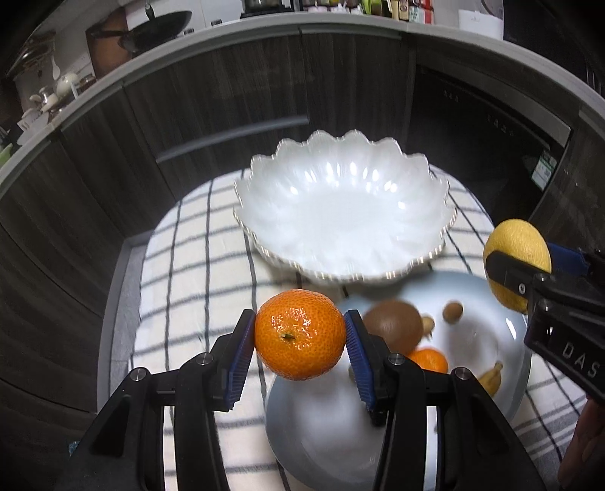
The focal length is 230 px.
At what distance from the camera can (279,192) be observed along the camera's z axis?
1.127ft

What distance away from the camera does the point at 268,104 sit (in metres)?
0.66

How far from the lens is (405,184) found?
1.059 ft

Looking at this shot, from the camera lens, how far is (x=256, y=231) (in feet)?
0.88

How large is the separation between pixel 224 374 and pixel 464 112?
0.77m

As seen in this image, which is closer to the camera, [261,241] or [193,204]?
[261,241]

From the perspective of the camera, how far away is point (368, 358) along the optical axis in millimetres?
74

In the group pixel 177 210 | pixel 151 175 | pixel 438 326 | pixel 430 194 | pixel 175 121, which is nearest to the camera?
pixel 438 326

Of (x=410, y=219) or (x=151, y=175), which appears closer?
(x=410, y=219)

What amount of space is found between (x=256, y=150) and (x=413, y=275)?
742 mm

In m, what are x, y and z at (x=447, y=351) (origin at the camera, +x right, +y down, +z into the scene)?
(0.160, 0.102, 0.200)

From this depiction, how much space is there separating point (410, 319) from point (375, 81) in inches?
32.56

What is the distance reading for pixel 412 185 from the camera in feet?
1.03

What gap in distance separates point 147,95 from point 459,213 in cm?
91.0

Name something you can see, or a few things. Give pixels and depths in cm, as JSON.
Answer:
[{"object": "small glossy orange mandarin", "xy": [300, 334], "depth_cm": 9.7}, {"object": "brown kiwi", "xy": [393, 323], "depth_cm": 18.0}]

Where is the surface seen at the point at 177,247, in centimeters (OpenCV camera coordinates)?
(-19.0, -1.3, 32.8)

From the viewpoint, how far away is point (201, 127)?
663 millimetres

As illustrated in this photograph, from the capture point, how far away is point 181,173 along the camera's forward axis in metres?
0.78
